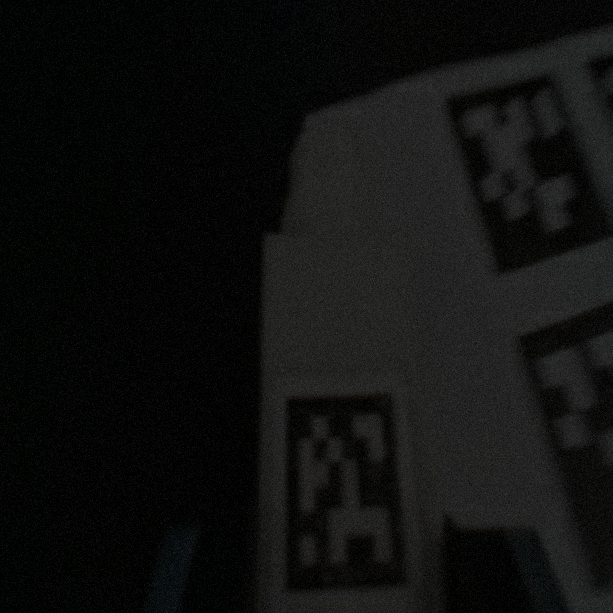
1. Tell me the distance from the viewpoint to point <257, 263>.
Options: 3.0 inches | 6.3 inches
6.3 inches
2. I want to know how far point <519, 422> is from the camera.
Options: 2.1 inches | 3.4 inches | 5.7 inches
5.7 inches
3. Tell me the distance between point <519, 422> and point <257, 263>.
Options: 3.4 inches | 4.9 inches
3.4 inches
